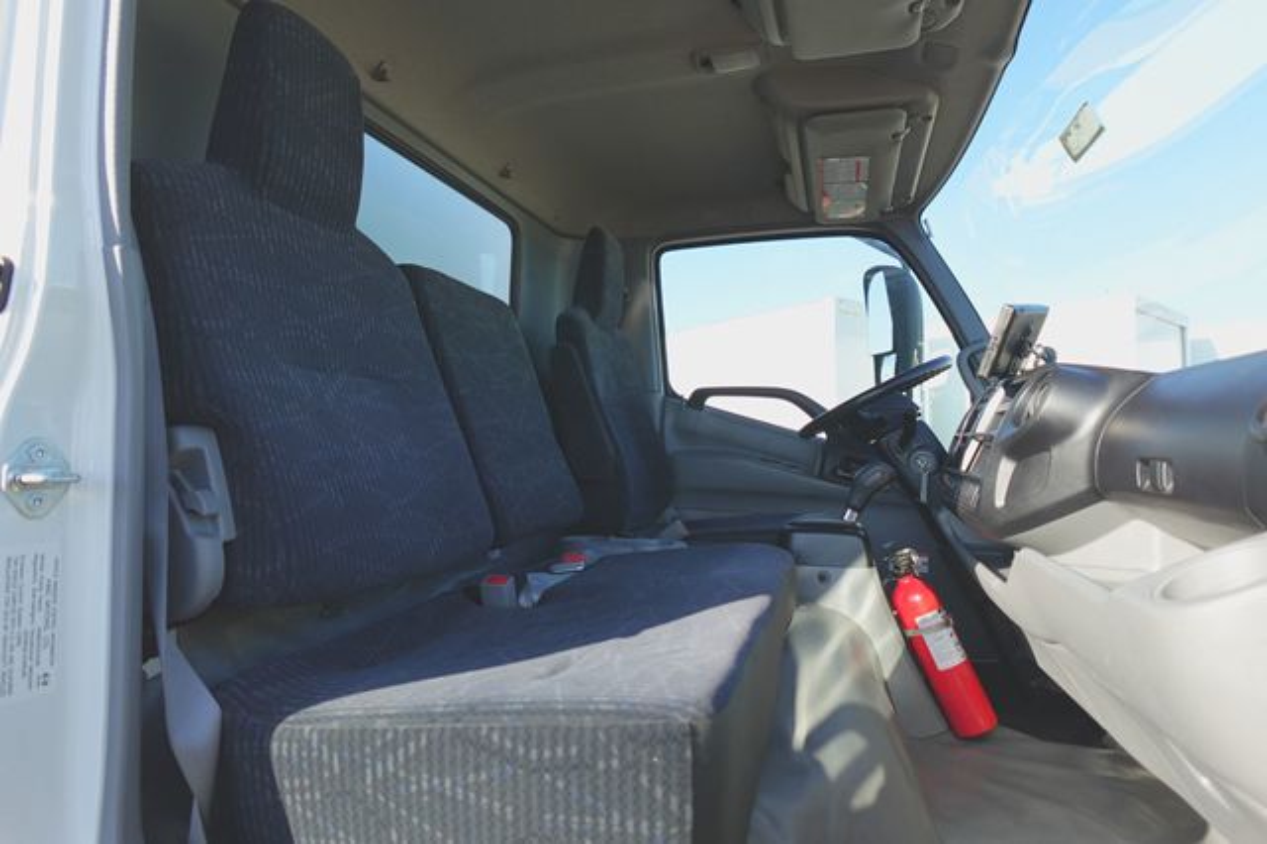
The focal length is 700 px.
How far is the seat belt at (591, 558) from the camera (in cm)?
131.9
